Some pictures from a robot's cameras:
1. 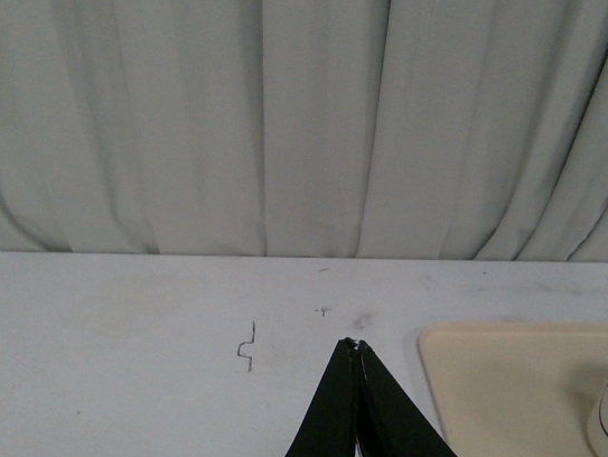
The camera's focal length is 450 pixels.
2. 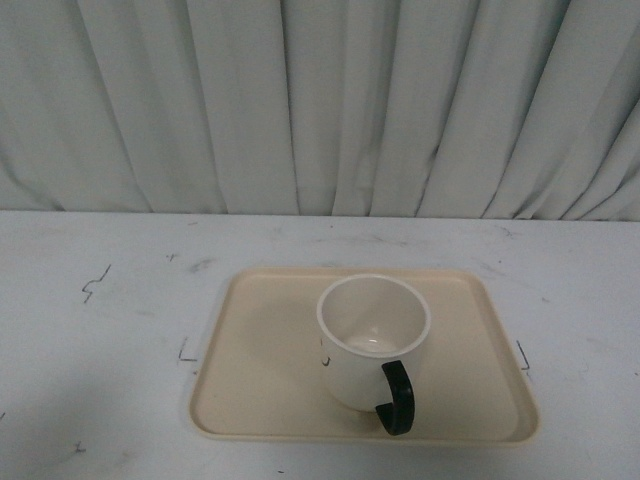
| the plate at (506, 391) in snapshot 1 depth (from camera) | 40.7 cm |
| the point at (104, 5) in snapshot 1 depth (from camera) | 42.1 cm |
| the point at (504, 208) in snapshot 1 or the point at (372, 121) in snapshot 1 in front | The point at (372, 121) in snapshot 1 |
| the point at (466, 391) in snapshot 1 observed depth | 40.6 cm |
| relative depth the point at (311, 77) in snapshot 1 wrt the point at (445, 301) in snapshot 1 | -7.8 cm |
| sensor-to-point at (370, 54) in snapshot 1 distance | 43.9 cm |
